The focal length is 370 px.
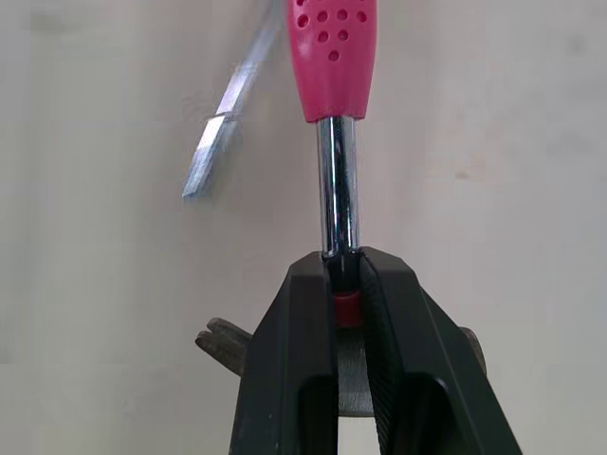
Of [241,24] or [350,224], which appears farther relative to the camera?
[241,24]

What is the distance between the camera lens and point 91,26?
13.8 centimetres

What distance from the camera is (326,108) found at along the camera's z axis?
0.094m

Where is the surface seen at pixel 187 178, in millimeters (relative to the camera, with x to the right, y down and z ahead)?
(-47, -20, 146)

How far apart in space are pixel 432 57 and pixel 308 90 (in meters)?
0.078

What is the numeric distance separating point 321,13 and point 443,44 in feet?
0.249

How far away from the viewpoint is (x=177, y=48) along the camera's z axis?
0.141m

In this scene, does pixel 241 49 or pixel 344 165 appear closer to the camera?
pixel 344 165

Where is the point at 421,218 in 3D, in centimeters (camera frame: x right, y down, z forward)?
(4.7, -0.4, 15.5)

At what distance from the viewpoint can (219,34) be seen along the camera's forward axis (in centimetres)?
14.1

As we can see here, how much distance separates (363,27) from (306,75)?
18 mm

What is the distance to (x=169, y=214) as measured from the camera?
147 mm

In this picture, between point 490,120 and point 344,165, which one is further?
point 490,120

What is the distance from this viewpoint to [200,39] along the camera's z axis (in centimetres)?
14.1

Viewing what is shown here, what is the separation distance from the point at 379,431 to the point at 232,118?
0.117 metres

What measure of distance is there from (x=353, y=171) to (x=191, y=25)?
3.72 inches

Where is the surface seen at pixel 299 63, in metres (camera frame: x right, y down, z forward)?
(-0.002, -0.042, 0.095)

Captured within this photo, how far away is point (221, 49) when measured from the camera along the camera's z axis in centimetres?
14.1

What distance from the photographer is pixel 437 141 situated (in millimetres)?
151

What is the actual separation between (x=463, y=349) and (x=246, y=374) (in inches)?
1.44

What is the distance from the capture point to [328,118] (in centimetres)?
9.4
